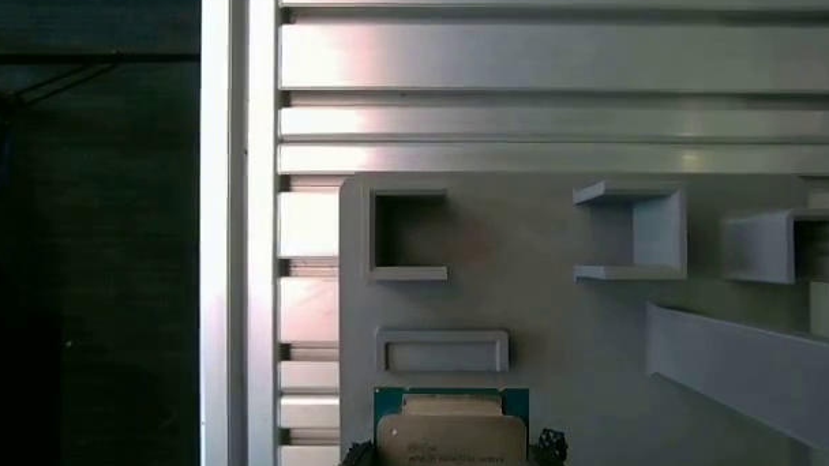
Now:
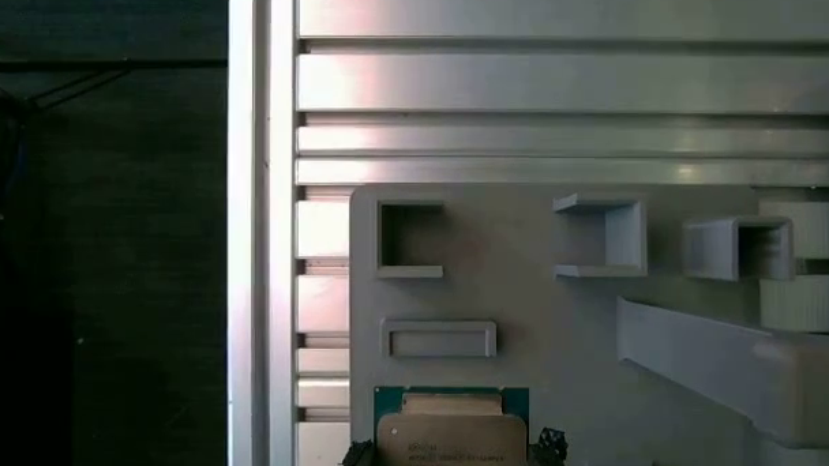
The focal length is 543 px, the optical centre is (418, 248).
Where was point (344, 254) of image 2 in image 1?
[333, 253]
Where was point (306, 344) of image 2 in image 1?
[289, 355]
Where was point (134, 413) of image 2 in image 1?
[123, 419]
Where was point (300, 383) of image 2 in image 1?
[283, 401]
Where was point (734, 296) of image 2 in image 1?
[779, 301]
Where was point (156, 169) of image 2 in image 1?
[146, 167]
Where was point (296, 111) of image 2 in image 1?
[279, 89]
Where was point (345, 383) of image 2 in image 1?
[334, 401]
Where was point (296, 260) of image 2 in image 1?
[278, 260]
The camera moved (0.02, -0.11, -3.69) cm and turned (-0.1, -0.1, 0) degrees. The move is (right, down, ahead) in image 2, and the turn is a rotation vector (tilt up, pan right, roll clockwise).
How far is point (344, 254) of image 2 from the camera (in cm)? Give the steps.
Match in image 1: (333, 253)
Lens distortion: small
With the camera's turn undone = (333, 253) rotated by (0.1, 0.1, 0) degrees = (334, 252)
Disparity in x = 334 − 344 = -10 px
Pixels from centre = 334 − 418 = -84 px
Depth = (focal length × move right − pixels from centre × move ahead) ÷ disparity = (543 × 0.02 − (-84) × (-3.69)) ÷ (-10) = (10.86 − 309.96) ÷ (-10) = -299.1 ÷ (-10) = 29.9 cm
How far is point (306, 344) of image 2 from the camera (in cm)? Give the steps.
Match in image 1: (289, 355)
Lens distortion: small
With the camera's turn undone = (289, 355) rotated by (0.1, 0.1, 0) degrees = (290, 354)
Disparity in x = 290 − 306 = -16 px
Pixels from centre = 290 − 418 = -128 px
Depth = (focal length × move right − pixels from centre × move ahead) ÷ disparity = (543 × 0.02 − (-128) × (-3.69)) ÷ (-16) = (10.86 − 472.32) ÷ (-16) = -461.46 ÷ (-16) = 28.8 cm
